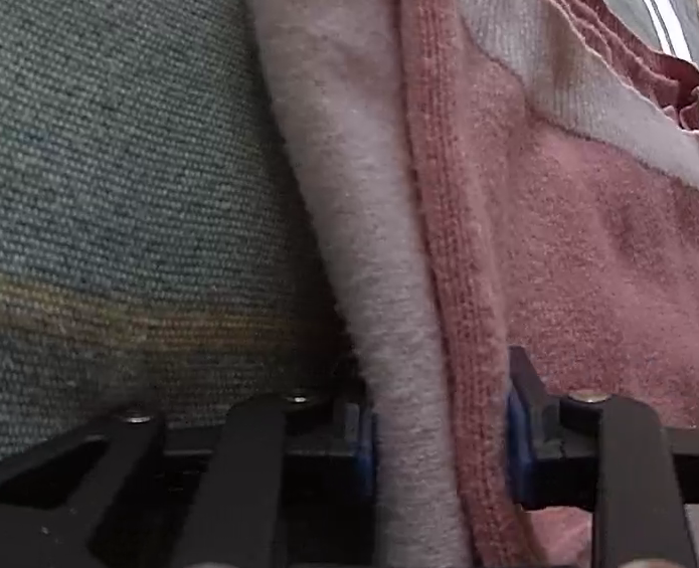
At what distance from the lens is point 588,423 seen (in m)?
0.099

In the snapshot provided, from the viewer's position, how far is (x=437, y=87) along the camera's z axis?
0.131m

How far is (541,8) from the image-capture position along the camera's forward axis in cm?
20.0

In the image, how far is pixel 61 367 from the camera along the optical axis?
0.300 ft

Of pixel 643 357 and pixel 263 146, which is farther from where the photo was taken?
pixel 643 357

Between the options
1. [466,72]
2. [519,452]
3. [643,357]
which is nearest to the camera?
[519,452]

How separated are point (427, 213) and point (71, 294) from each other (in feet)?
0.198

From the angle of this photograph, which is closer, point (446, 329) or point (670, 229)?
point (446, 329)

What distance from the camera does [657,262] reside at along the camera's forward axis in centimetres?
24.7

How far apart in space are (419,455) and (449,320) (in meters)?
0.023

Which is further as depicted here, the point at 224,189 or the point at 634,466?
the point at 224,189

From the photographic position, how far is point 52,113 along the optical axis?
0.096 meters

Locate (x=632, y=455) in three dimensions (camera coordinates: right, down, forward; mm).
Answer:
(33, 21, 83)

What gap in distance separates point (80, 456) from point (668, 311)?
0.696ft

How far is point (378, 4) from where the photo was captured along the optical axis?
0.132 m

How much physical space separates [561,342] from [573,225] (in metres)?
0.039

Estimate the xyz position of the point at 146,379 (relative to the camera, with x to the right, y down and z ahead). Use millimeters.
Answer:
(-28, 14, 102)

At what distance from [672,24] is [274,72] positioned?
51.5 centimetres

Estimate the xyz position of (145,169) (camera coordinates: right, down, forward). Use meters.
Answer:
(-0.031, -0.016, 0.108)

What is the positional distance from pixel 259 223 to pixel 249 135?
16 mm

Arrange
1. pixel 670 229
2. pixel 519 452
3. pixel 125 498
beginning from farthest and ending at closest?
1. pixel 670 229
2. pixel 519 452
3. pixel 125 498

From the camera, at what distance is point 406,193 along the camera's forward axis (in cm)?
12.5

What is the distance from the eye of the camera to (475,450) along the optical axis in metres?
0.112
